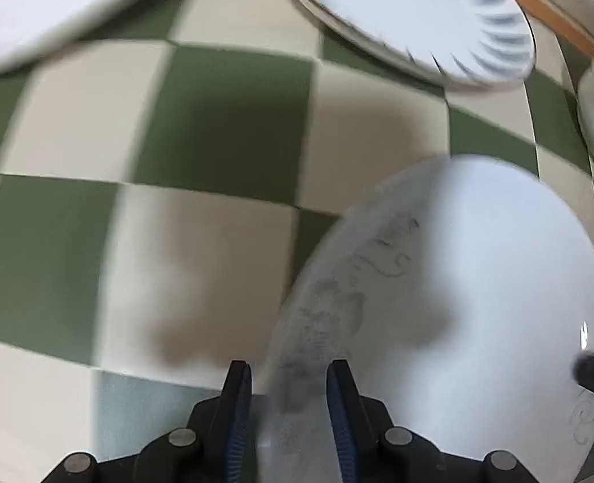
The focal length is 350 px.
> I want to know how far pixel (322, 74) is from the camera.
Approximately 19.1 centimetres.
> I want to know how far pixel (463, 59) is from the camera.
Approximately 21.5 centimetres.
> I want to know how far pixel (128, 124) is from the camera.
Approximately 16.6 centimetres.
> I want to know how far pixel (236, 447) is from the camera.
Approximately 7.8 centimetres.
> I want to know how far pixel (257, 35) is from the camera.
Approximately 18.8 centimetres.
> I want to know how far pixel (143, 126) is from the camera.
Approximately 16.7 centimetres.
